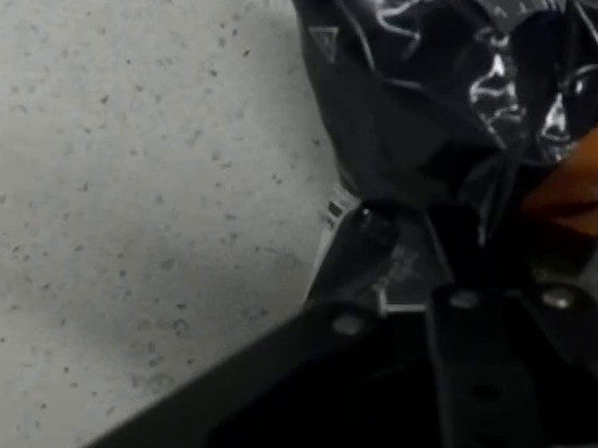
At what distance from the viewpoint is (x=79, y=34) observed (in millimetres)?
250

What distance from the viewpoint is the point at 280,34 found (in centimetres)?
25.8

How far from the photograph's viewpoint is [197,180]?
0.886 ft

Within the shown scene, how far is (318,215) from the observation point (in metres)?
0.28

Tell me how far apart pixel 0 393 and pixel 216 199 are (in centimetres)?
9.9

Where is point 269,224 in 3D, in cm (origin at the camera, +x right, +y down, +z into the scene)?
(-1.0, 0.0, 27.8)

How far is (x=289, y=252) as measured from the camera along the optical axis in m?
0.28

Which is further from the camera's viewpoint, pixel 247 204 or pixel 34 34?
pixel 247 204

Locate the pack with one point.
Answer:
(421, 69)

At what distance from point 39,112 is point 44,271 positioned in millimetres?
53

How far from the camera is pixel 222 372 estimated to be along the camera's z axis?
0.360ft

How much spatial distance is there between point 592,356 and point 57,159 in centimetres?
19.4

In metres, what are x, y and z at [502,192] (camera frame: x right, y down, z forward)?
(0.037, -0.006, 0.153)

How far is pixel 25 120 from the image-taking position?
0.842 ft

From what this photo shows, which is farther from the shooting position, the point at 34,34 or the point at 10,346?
the point at 10,346

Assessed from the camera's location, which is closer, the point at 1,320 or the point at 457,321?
the point at 457,321

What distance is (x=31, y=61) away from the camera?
0.25 metres
